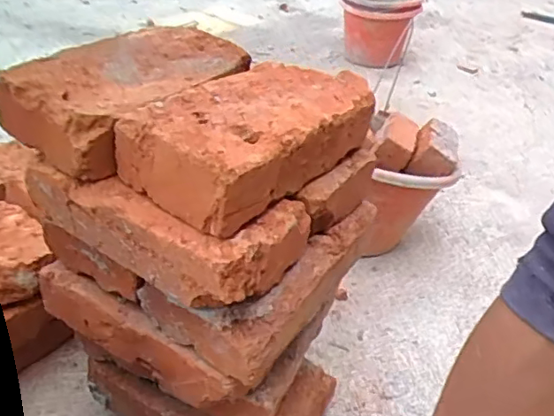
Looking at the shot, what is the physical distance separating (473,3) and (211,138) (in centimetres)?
216.2

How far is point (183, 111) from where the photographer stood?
391 mm

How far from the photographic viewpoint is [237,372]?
393 millimetres

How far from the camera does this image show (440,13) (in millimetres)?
2041

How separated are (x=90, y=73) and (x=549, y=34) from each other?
1.91m

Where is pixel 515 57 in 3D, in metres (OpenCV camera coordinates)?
(0.731, -0.460, 1.724)

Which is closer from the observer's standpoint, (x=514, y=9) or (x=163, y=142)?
(x=163, y=142)

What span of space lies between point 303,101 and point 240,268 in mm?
148

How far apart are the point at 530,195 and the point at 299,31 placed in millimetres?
935

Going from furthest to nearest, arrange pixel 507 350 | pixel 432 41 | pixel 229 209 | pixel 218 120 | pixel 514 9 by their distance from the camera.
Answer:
pixel 514 9 > pixel 432 41 > pixel 218 120 > pixel 229 209 > pixel 507 350

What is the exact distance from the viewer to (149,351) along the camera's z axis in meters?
0.43

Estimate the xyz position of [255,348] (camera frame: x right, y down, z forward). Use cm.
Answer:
(-1.5, 9.5, 38.1)

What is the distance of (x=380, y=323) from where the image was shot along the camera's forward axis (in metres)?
0.75

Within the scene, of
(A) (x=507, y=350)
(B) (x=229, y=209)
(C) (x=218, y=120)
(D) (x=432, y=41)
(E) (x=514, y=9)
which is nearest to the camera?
(A) (x=507, y=350)

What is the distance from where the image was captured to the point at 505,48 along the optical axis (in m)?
1.78

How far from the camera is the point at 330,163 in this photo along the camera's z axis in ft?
1.45

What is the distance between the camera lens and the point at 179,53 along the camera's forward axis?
0.46 meters

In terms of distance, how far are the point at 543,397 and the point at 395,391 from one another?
18.05 inches

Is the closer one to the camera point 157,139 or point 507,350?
point 507,350

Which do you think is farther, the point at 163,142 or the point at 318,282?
the point at 318,282

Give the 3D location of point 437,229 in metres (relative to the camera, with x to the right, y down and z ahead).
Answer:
(0.269, 0.036, 0.938)

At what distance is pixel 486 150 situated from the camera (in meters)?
1.20

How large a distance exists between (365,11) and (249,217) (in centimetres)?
115.0
